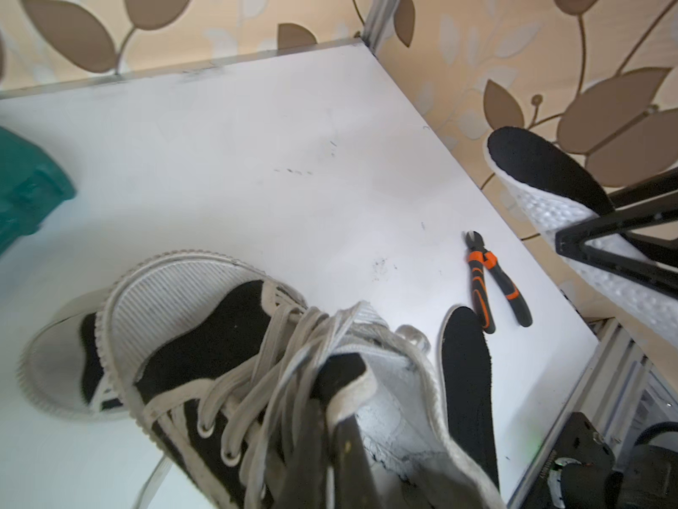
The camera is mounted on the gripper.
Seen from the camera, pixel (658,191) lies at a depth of 17.9 centimetres.
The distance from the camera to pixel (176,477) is 24.8 centimetres.
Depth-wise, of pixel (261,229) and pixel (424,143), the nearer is pixel (261,229).
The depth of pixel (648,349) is 50.5 centimetres.
